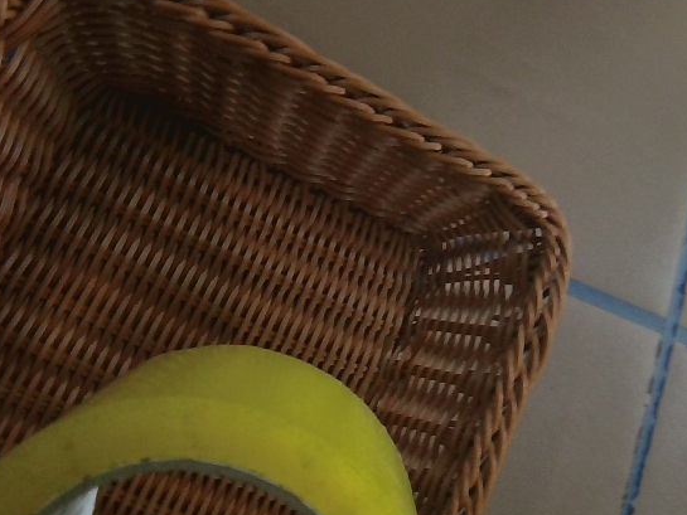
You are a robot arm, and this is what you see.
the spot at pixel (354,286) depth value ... 270 mm
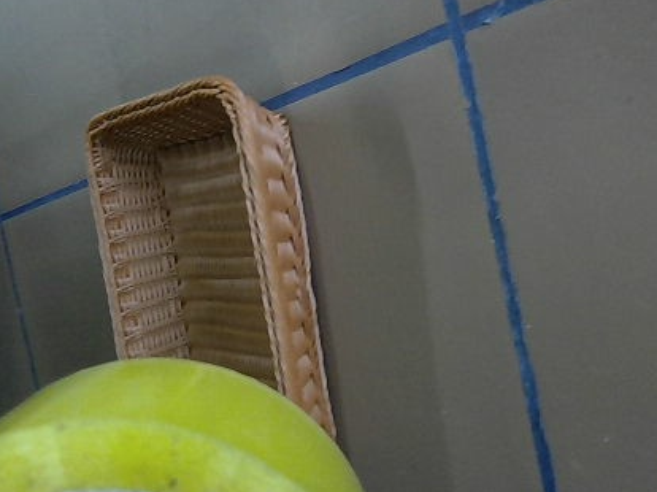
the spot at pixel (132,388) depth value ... 129 mm
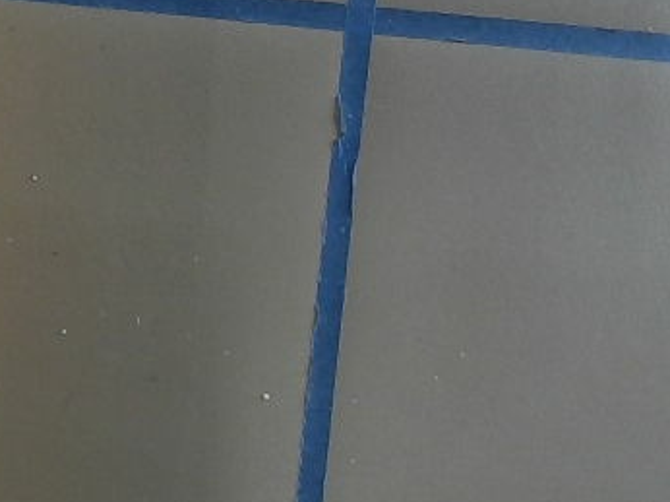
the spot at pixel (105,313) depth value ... 332 mm
